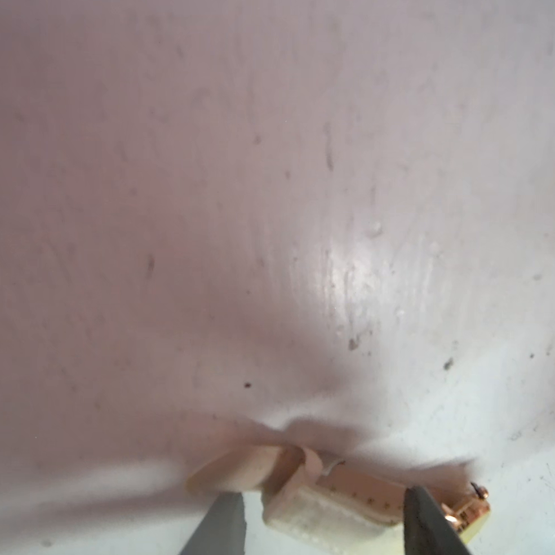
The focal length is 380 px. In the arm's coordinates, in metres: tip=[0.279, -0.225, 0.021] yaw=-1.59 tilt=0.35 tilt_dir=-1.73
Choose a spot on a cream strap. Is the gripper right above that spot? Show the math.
Cream strap: pixel (328, 508)
Spot straight below the gripper: (321, 507)
Offset right in the image ≈ 0.001 m
Offset up in the image ≈ 0.003 m
Image right, in the arm's axes = (cos(yaw), sin(yaw)) = (cos(-1.59), sin(-1.59)) = (-0.019, -1.000)
Image up, in the arm's axes = (-sin(yaw), cos(yaw)) = (1.000, -0.019)
Move = offset right · image right + offset up · image up = 0.001 · (-0.019, -1.000) + 0.003 · (1.000, -0.019) = (0.003, -0.001) m
New position = tip + move = (0.279, -0.225) + (0.003, -0.001) = (0.282, -0.226) m
Distance to move = √(0.003² + (-0.001)²) = 0.003 m
Lined up (within 0.02 m)? 0.003 < 0.02, so yes
